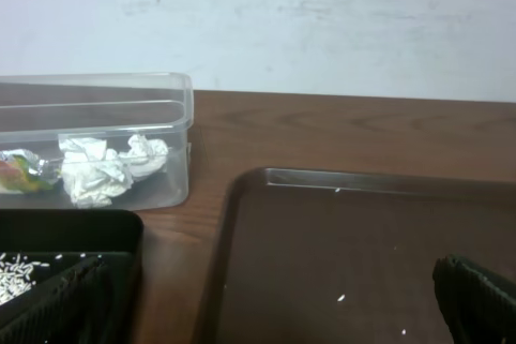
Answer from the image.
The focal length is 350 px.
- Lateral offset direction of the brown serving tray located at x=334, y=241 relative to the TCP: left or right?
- Right.
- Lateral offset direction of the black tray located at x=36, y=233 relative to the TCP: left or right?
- Left.
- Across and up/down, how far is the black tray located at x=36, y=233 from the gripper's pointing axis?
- Left by 19.6 cm, down by 11.6 cm.
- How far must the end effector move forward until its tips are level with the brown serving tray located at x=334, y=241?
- 18.2 cm.
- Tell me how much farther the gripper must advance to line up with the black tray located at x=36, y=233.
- 15.8 cm.
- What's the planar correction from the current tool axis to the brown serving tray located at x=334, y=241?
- Right by 5.9 cm, down by 14.4 cm.
